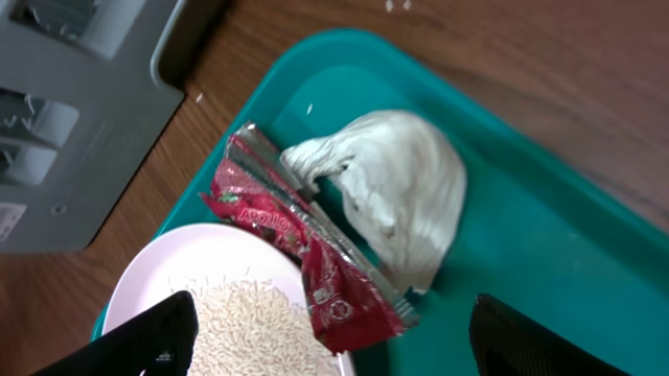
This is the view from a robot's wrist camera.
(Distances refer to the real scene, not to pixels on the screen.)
pixel (85, 158)–pixel (45, 174) distance	23 mm.
pixel (45, 97) → pixel (335, 156) length	164 mm.
closer one (pixel (45, 174), pixel (570, 255))	Pixel (570, 255).
further back: pixel (85, 158) or pixel (581, 241)	Pixel (85, 158).
depth at pixel (335, 156)	155 mm.
more remote of pixel (547, 201) and pixel (45, 97)	Pixel (45, 97).
